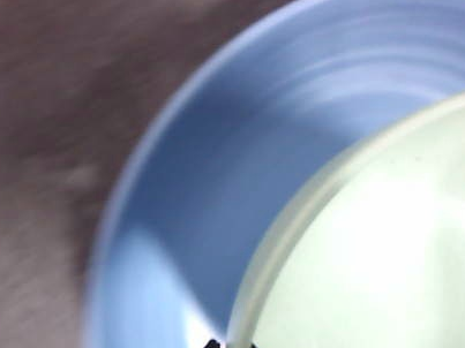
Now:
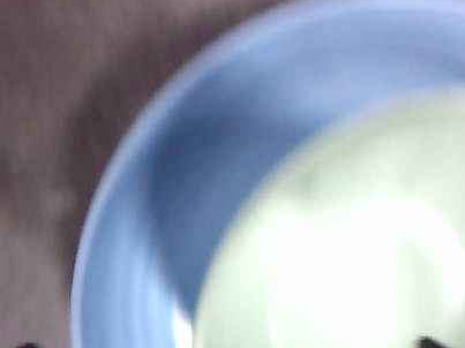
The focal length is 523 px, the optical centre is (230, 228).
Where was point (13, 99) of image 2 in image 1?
[29, 62]
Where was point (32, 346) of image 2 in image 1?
on the gripper
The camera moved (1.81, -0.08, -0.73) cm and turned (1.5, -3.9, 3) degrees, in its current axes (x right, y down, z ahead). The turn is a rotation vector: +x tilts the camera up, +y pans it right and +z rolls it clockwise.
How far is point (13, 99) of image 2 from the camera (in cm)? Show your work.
Match in image 1: (29, 62)
Lens distortion: small
Without the rotation = (29, 62) rotated by (-1.5, 3.9, -3) degrees = (62, 90)
Shift in x = 62 − 13 = 49 px
Pixels from centre = 62 − 230 = -168 px
Depth = (focal length × move right − pixels from centre × move ahead) ÷ shift = (523 × 1.81 − (-168) × (-0.73)) ÷ 49 = (946.63 − 122.64) ÷ 49 = 823.99 ÷ 49 = 16.8 cm
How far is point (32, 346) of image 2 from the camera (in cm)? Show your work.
Match in image 1: it moves with the camera, so can't triangulate
Estimated depth ≈ 12.1 cm
